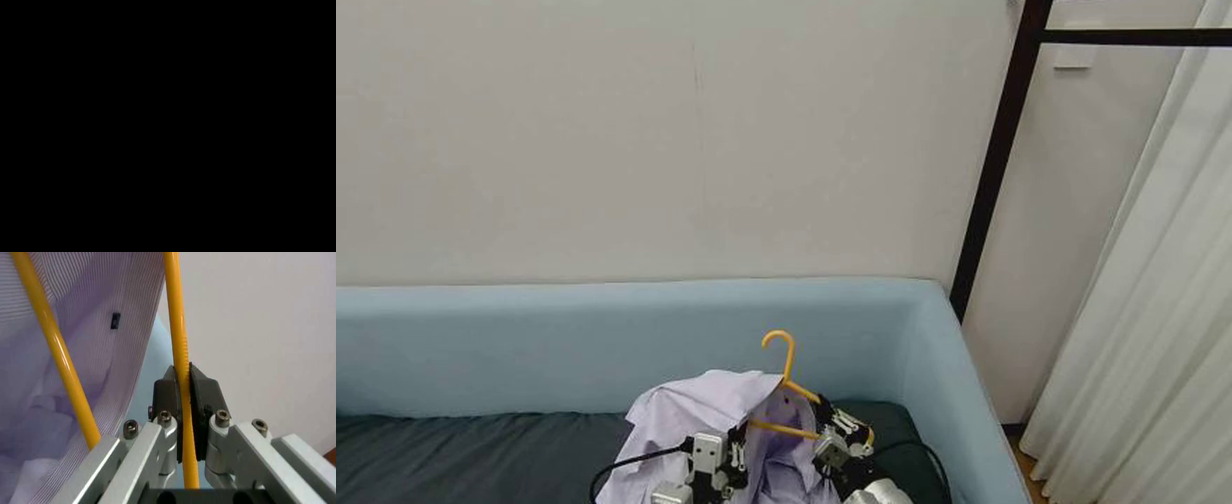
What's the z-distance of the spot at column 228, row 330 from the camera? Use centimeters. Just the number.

53.4

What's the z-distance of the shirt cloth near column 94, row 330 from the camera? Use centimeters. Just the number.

16.6

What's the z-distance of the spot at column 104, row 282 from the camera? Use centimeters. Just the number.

15.1

